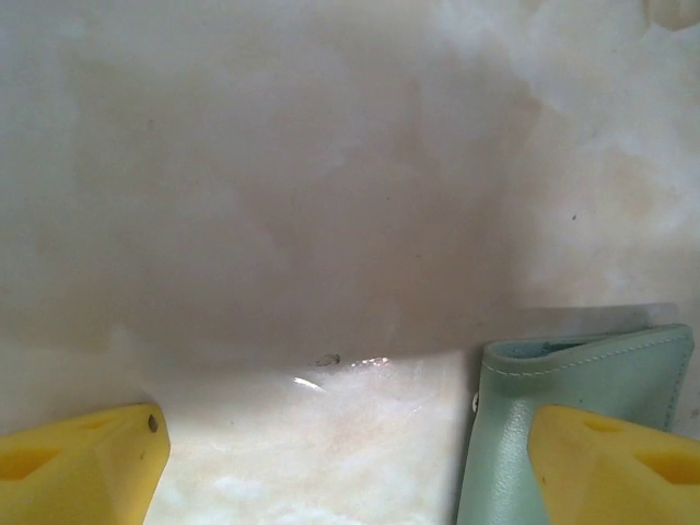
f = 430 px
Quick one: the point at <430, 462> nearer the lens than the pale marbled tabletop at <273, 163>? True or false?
False.

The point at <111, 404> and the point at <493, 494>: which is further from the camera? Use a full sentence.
Of the point at <111, 404> and the point at <493, 494>, the more distant from the viewpoint is the point at <493, 494>.

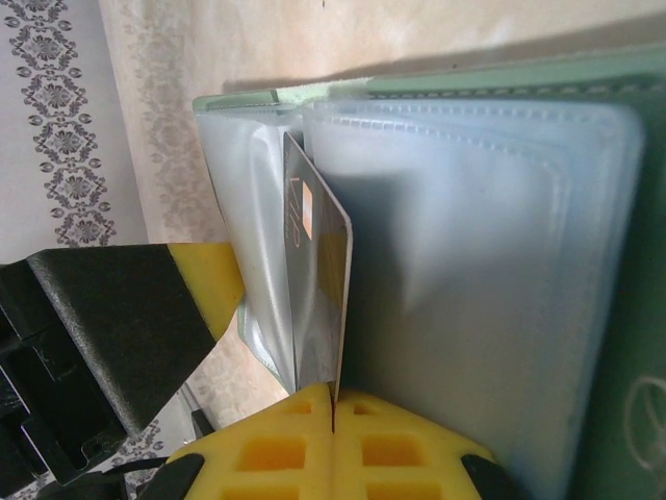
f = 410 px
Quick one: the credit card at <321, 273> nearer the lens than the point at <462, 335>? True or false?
False.

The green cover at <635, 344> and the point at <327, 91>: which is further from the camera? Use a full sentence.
Of the green cover at <635, 344> and the point at <327, 91>, the more distant from the viewpoint is the point at <327, 91>.

